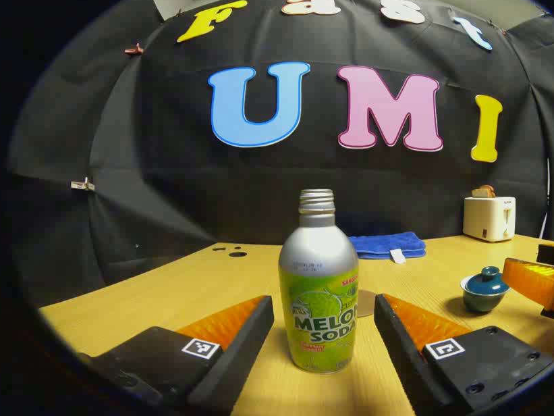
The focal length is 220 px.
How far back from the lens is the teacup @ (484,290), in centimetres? 15.3
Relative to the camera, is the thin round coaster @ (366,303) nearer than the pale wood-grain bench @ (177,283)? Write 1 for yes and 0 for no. 1
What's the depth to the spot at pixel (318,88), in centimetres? 52.5
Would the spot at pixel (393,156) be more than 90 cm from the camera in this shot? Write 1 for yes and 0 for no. 0
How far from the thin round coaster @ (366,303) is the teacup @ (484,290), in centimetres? 18.1
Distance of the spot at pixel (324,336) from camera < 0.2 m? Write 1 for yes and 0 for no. 1
